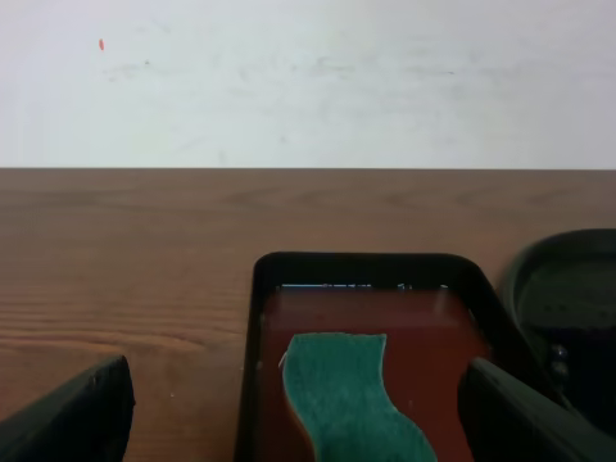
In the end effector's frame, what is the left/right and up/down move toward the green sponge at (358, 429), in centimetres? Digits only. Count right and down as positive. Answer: [+3.7, +14.1]
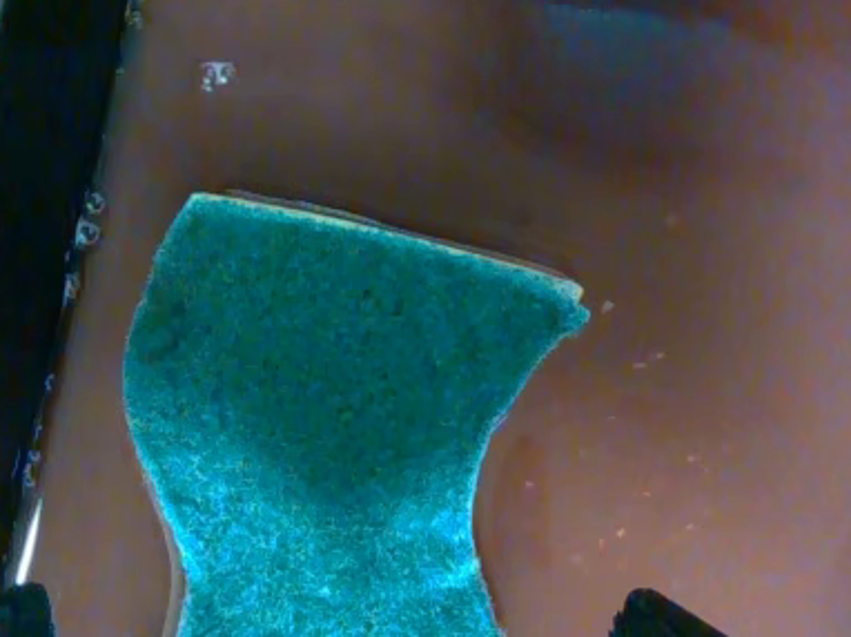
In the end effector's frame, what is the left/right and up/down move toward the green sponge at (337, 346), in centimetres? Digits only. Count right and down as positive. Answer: [+0.1, -2.3]
